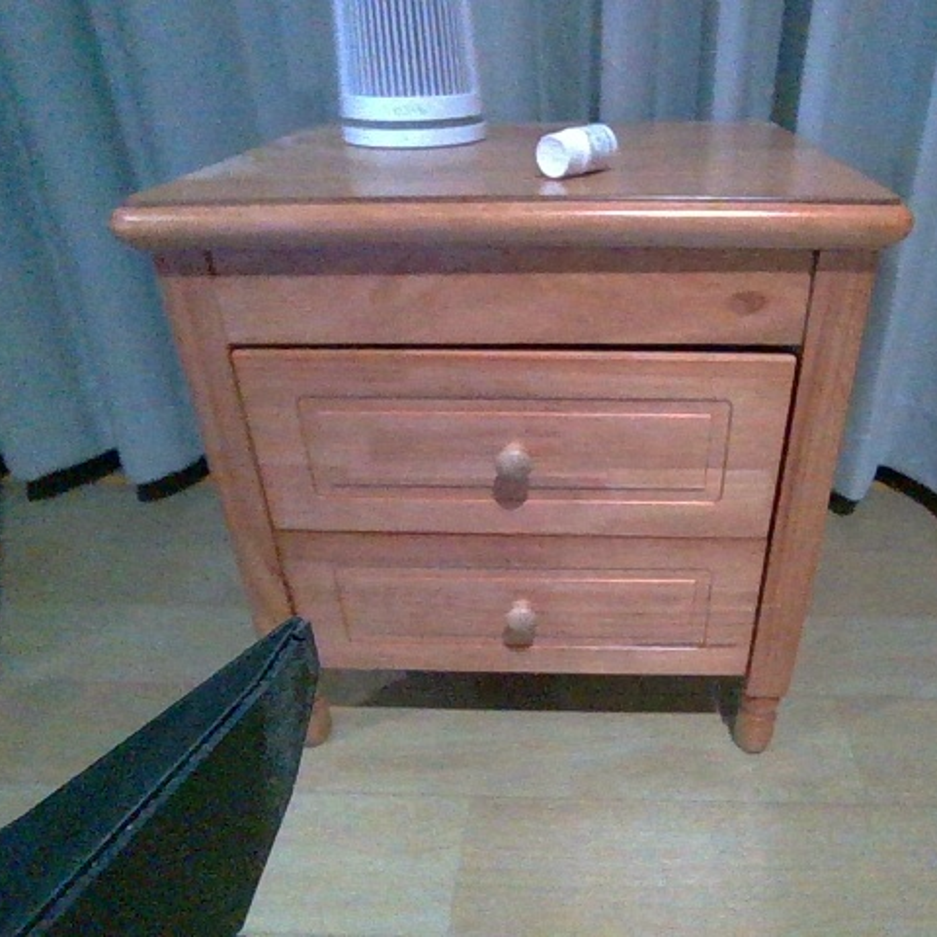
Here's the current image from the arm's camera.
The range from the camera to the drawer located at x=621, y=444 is 556 millimetres.
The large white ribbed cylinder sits 627 millimetres from the camera.
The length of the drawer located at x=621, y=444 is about 378 millimetres.
